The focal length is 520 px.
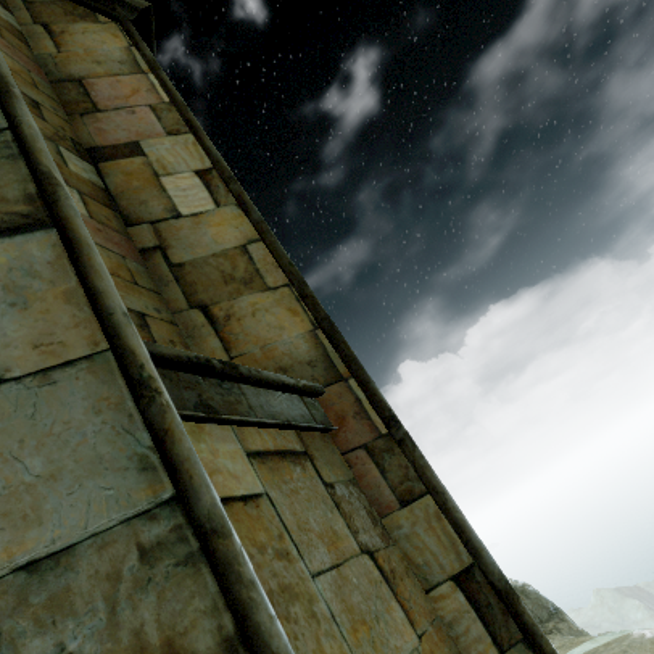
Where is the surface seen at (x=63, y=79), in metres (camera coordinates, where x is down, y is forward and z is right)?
(-1.97, 4.40, -2.14)

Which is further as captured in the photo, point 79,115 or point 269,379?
point 79,115

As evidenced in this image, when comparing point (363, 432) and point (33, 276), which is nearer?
point (33, 276)

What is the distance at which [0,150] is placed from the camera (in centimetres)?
201

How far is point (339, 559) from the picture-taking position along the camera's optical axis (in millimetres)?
2089

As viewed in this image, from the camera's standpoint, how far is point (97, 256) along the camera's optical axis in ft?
5.83

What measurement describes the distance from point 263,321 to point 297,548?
1723 mm

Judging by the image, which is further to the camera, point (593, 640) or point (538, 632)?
point (593, 640)

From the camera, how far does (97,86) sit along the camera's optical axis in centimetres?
445

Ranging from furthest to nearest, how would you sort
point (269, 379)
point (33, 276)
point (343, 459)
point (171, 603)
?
1. point (343, 459)
2. point (269, 379)
3. point (33, 276)
4. point (171, 603)

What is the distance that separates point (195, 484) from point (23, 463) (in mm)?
458

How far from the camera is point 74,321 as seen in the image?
163 cm

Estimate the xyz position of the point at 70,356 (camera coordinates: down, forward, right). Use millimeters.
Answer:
(97, 1549, -778)

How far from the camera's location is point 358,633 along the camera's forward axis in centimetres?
183

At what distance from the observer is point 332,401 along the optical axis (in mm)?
3098

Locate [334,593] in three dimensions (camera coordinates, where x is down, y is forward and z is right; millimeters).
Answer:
(1036, 1890, 28)

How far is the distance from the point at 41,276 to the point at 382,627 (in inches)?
72.3

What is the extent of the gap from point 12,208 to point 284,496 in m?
1.47

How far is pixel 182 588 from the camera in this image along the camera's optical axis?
1223 millimetres

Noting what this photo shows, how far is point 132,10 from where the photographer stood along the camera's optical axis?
5098mm

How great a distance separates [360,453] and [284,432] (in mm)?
613

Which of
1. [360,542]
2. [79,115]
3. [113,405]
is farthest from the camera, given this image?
[79,115]

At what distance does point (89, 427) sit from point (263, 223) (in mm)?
2588
